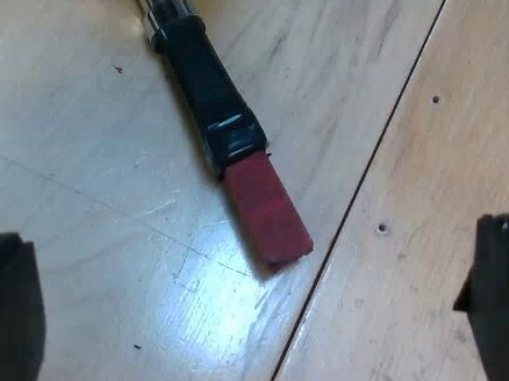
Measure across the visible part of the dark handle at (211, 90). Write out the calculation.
Physical size: about 2.2 cm
Opposite edges: (188, 103), (231, 81)
Size in the image = sqrt((231 - 188)^2 + (103 - 81)^2) = 48 px
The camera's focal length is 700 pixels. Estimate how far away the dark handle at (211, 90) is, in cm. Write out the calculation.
Distance from the camera = focal length * physical size / size in the image = 700 * 2.2 / 48 = 32.1 cm
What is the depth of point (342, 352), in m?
0.297
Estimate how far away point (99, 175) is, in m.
0.313
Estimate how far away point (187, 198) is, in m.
0.314
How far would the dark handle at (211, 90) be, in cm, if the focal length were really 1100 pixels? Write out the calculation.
Distance from the camera = focal length * physical size / size in the image = 1100 * 2.2 / 48 = 50.4 cm
